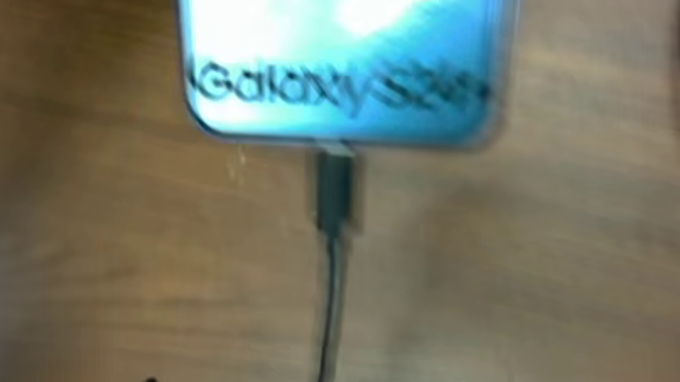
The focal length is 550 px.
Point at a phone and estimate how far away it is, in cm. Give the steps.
Position in the image: (348, 7)
Endpoints: (179, 29), (512, 29)
Apparent size = 512 - 179 = 333 px
True size ≈ 7.5 cm
Distance = focal length * true size / apparent size = 550 * 7.5 / 333 = 12.4 cm
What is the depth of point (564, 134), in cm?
27.3
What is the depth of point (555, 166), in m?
0.275
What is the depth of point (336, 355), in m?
0.313
